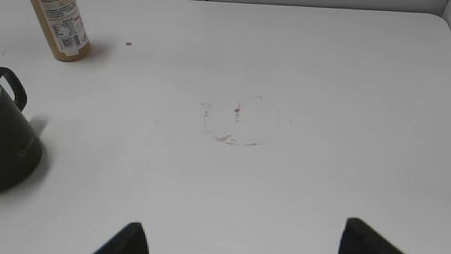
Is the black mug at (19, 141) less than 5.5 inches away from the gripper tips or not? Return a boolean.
false
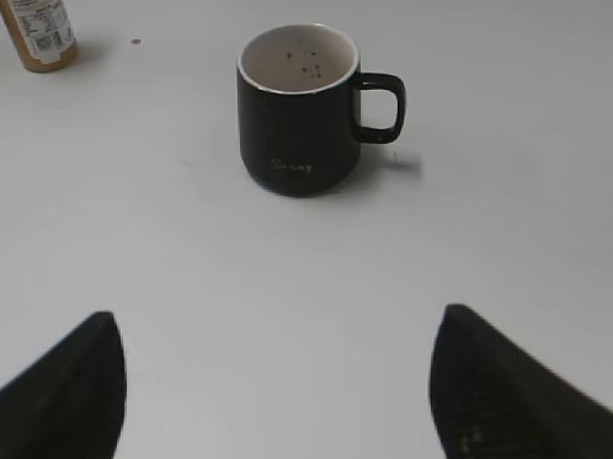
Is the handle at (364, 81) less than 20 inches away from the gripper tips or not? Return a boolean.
true
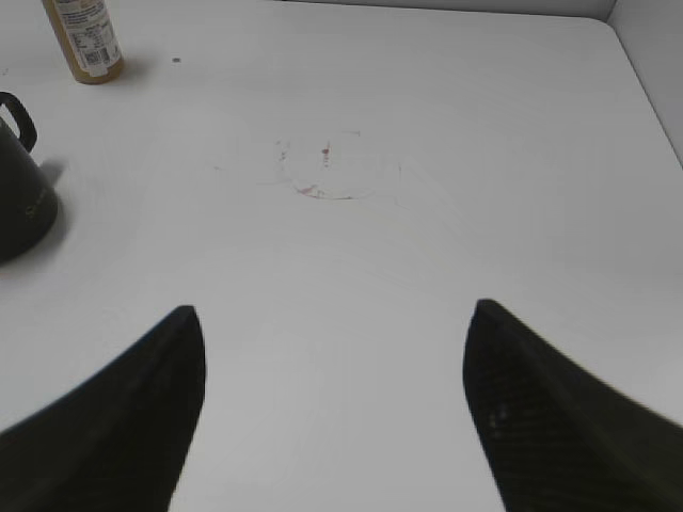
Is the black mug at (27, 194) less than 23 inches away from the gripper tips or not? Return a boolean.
true
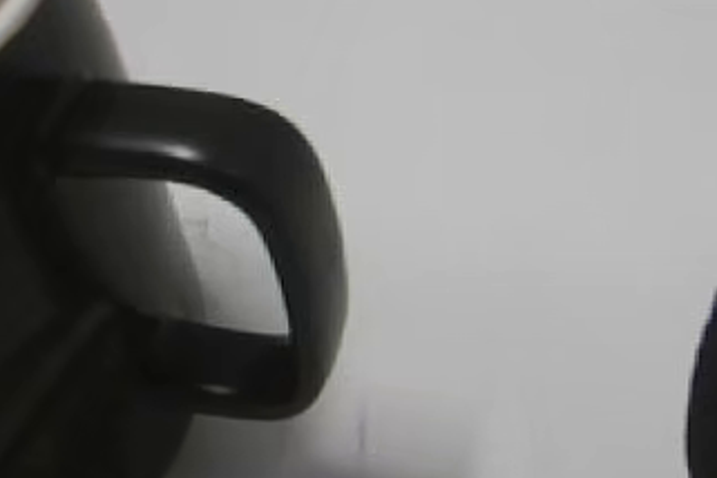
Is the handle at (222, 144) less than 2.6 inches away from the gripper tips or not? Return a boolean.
true
